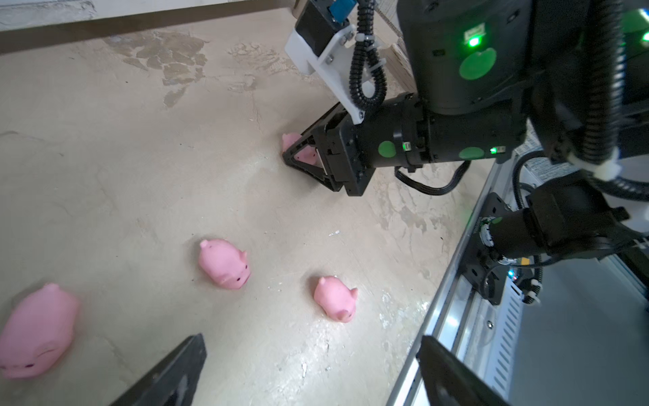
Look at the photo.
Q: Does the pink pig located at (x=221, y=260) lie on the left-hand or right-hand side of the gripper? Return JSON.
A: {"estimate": "left"}
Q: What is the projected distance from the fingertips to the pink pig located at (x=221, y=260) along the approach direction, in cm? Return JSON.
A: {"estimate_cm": 8.7}
